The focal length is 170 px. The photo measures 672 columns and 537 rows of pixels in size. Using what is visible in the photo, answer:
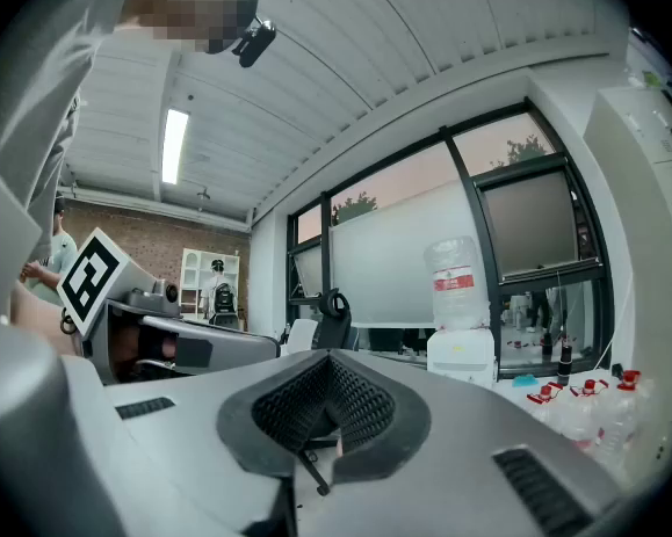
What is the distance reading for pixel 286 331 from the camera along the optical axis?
2.460 metres

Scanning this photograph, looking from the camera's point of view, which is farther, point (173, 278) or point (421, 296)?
point (173, 278)

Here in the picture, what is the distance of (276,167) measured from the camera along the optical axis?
212.7cm

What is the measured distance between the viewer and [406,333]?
1792 millimetres

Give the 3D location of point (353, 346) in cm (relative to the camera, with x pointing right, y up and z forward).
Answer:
(14.0, -62.7, 134.4)

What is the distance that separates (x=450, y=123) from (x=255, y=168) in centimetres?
236.4

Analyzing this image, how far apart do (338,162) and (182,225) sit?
9.081 ft

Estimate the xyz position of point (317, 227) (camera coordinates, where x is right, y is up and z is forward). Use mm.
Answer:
(-275, 602, 2544)

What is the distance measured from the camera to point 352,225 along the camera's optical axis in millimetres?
2065

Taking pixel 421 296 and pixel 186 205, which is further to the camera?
pixel 186 205

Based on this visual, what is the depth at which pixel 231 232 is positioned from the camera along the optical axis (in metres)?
3.036

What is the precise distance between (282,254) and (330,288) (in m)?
1.108

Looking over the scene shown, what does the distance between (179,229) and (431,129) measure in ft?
12.489

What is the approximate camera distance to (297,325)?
6.355ft

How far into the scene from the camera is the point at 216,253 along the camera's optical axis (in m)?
2.752

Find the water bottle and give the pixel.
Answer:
(457, 281)

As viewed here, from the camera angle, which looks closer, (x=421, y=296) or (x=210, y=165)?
(x=421, y=296)

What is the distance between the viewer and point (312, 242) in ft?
8.048
